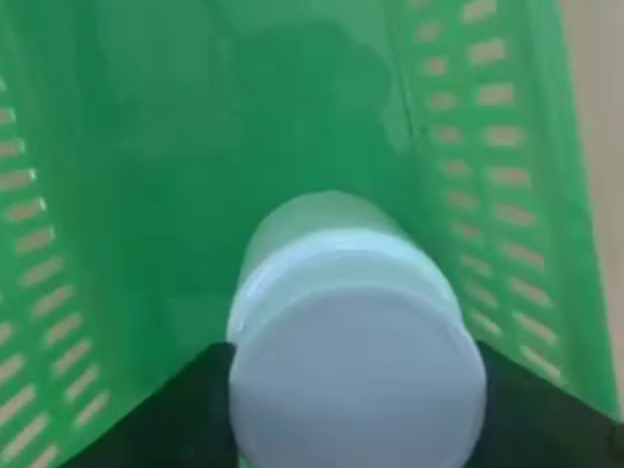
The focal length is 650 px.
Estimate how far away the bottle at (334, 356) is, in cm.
8.5
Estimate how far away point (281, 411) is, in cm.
8.7
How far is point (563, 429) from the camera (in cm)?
7.3
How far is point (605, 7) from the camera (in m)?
0.14
